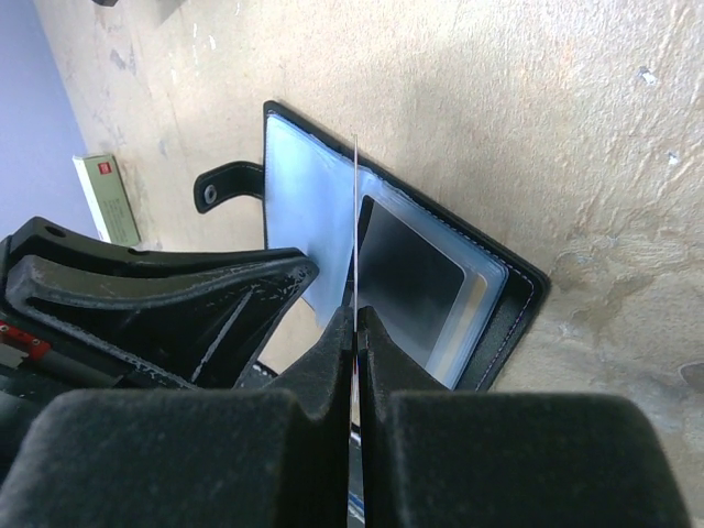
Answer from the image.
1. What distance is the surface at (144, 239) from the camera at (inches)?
Looking through the camera, the surface at (144, 239) is about 20.8 in away.
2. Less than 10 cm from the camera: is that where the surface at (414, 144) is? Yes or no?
no
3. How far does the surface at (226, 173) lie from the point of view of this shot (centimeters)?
In camera coordinates, the surface at (226, 173) has a depth of 23.2 cm.
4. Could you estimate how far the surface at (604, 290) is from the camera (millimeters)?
The z-distance from the camera to the surface at (604, 290) is 122 mm.
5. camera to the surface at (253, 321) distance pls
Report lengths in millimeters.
The distance between the lens and the surface at (253, 321) is 210 mm.
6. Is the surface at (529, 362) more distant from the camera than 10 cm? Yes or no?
yes
